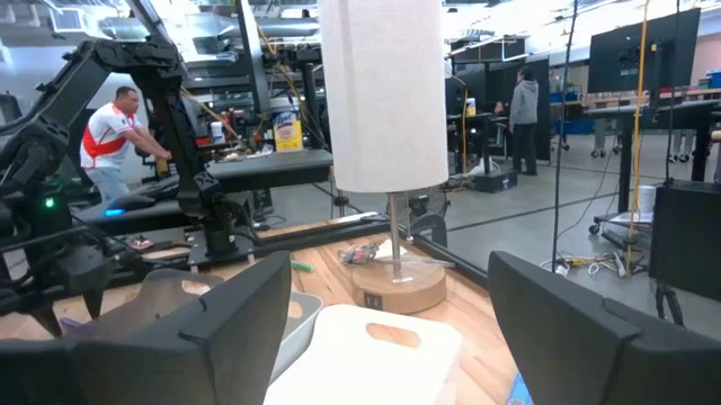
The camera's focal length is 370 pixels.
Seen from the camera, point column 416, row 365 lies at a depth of 1.1 ft.
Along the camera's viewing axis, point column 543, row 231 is 10.7 ft out.
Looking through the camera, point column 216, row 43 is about 15.6 ft away.
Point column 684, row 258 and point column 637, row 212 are 2.4 ft apart.
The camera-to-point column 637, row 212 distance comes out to 8.7 ft.
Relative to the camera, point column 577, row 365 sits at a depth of 0.2 ft.
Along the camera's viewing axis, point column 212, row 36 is 15.5 ft out.
